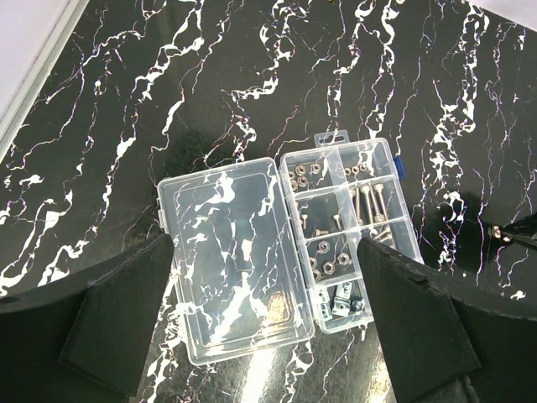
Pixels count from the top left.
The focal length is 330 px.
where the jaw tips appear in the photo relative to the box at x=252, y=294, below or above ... above
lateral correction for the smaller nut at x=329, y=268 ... right
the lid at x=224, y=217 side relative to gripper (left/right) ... left
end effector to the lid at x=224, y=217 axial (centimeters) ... 15.2
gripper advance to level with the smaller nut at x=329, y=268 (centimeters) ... 11.1
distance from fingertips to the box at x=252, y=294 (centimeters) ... 23.5
